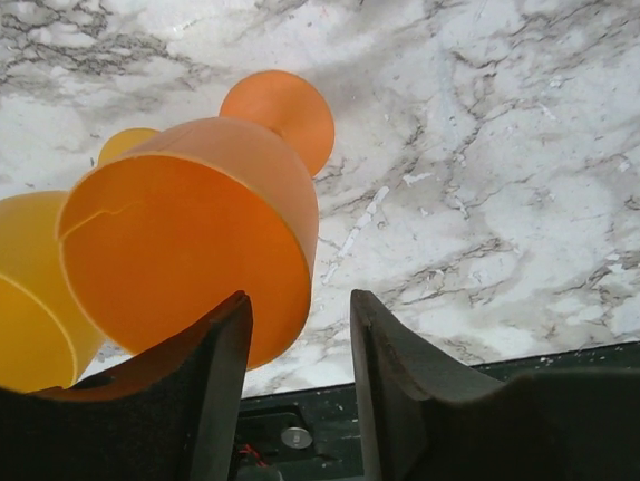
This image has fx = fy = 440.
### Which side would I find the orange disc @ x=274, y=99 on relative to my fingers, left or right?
left

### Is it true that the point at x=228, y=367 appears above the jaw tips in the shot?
no

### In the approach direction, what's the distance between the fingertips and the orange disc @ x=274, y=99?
15.7cm

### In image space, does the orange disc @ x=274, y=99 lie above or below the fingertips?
above

